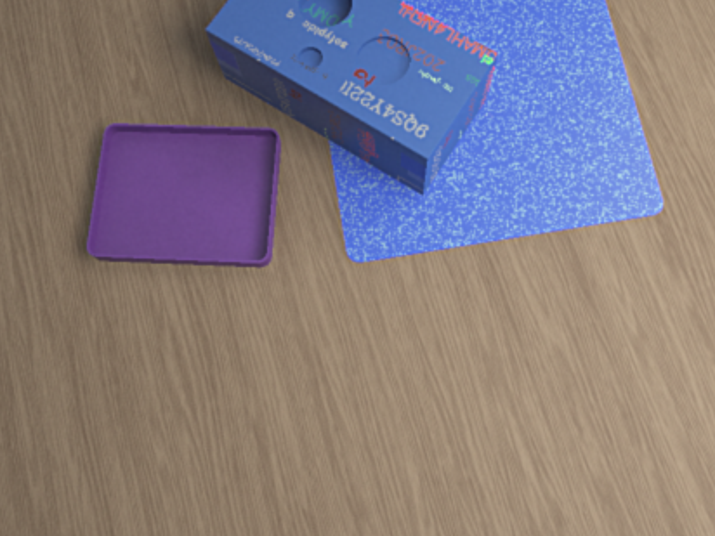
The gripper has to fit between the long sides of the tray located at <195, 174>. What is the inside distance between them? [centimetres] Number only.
11
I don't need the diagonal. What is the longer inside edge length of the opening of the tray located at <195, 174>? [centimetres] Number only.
14
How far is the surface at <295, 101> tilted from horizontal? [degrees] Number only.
90
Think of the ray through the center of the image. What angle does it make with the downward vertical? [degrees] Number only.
14
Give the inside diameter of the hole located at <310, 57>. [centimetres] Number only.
2
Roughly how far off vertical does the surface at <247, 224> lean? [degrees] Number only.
90
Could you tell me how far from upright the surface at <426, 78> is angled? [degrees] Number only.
90
